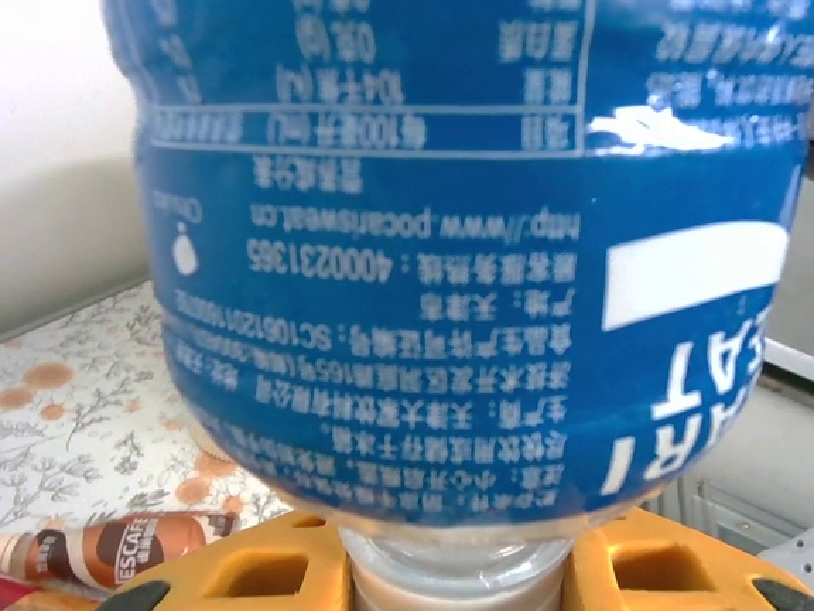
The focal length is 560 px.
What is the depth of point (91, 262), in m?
0.730
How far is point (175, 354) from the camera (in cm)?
6.6
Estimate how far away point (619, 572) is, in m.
0.071
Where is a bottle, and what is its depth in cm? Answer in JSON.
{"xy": [469, 214], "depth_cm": 4.9}
